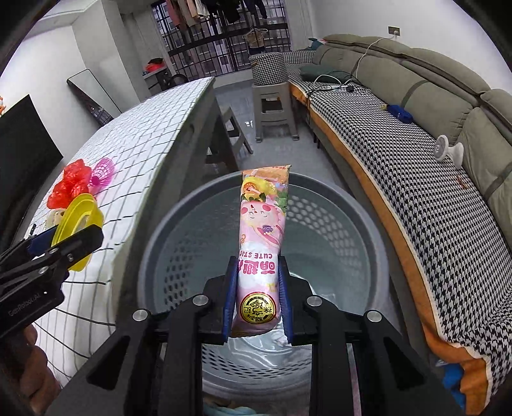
Could you estimate how far the pink shuttlecock at 104,171 is from the camera in m?
0.300 m
Ignore everything else; how wide is the pink snack packet at 264,198 in m?
0.023 m
Which is further into the scene, the pink snack packet at 264,198 or the basket at 333,246?
the basket
